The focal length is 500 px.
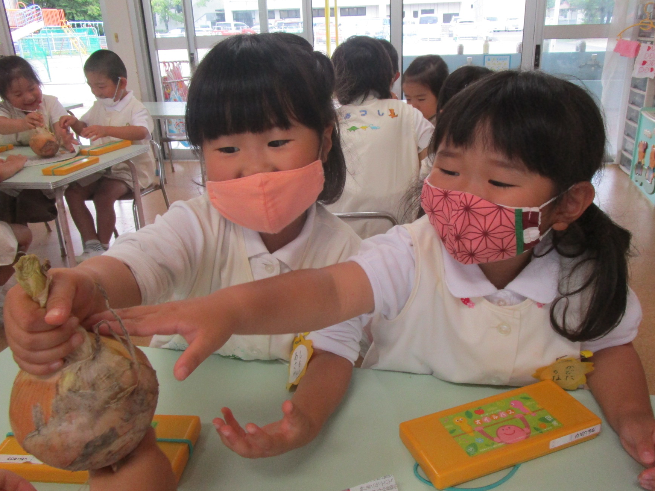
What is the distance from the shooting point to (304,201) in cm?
102

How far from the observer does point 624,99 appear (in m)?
4.90

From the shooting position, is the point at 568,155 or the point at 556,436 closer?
the point at 556,436

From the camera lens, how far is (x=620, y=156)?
499 cm

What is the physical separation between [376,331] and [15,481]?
2.11 feet

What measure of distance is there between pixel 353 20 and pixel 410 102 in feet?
10.1

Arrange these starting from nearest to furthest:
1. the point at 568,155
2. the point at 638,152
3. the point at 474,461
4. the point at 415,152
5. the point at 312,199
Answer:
the point at 474,461, the point at 568,155, the point at 312,199, the point at 415,152, the point at 638,152

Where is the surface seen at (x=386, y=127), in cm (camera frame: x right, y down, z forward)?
(26, -52, 217)

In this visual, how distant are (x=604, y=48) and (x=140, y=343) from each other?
5460 mm

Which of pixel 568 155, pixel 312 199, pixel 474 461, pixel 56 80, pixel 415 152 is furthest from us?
pixel 56 80

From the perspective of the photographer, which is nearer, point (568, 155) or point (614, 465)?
point (614, 465)

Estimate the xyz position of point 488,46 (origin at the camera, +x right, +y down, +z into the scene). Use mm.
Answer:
(1732, -2146, 5274)

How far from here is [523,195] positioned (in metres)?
0.87

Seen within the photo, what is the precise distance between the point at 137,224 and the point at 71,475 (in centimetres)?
263

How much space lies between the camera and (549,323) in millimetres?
932

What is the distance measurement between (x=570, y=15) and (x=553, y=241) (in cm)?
500

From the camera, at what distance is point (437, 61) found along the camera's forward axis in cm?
277

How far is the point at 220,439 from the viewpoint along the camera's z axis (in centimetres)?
79

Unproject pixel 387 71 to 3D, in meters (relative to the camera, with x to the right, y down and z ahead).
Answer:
(0.28, -0.81, 2.29)

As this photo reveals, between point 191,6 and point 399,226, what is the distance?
551 cm

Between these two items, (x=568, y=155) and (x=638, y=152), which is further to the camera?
(x=638, y=152)

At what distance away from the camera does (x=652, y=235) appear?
3321mm

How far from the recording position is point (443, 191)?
2.99 ft
